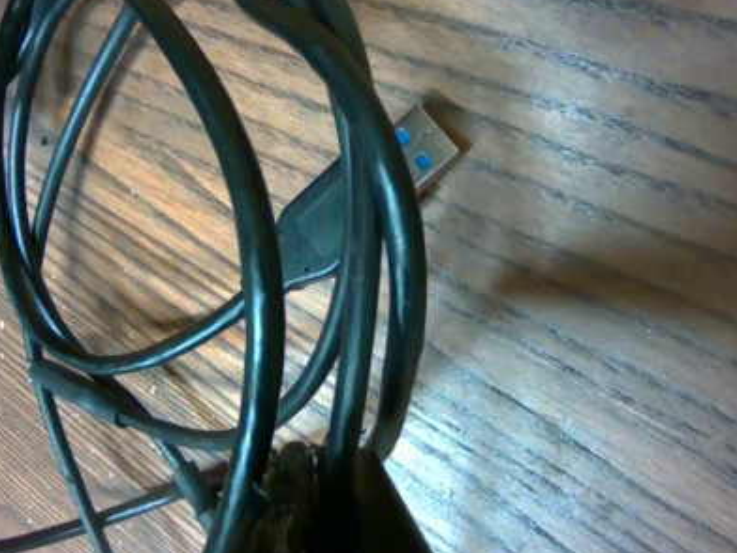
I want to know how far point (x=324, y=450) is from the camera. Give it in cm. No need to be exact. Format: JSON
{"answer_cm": 9}
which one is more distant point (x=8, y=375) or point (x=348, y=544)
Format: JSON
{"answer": "point (x=8, y=375)"}
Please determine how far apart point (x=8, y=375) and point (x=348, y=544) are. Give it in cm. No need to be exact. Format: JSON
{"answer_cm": 17}
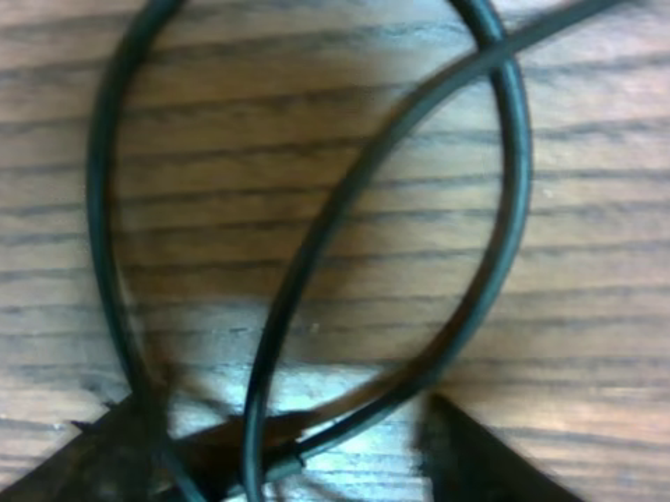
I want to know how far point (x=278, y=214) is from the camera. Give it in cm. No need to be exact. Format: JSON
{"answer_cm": 9}
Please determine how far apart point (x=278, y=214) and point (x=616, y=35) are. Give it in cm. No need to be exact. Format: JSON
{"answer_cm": 7}
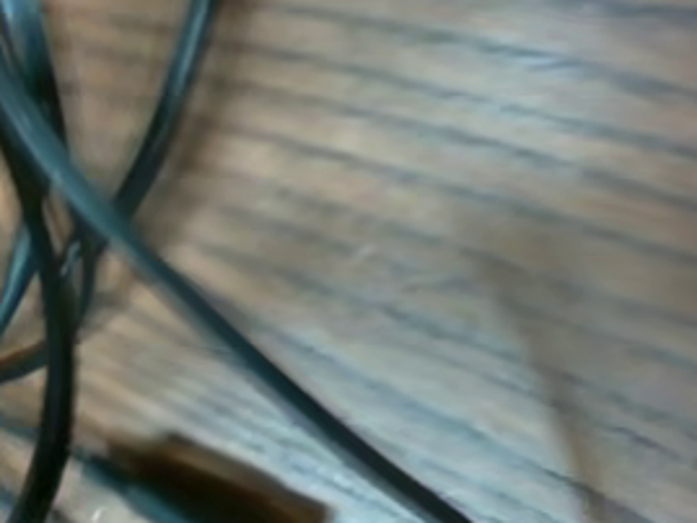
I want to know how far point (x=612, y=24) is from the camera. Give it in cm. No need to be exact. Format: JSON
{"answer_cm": 12}
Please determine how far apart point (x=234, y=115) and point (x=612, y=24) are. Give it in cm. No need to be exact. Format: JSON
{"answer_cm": 6}
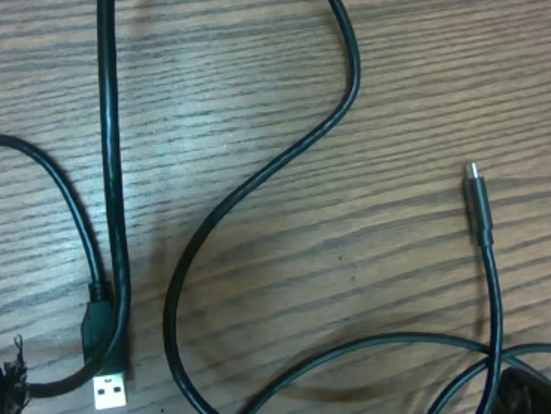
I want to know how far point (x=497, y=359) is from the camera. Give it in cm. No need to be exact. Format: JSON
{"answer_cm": 21}
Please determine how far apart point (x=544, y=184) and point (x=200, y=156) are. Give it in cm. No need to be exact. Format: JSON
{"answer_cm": 15}
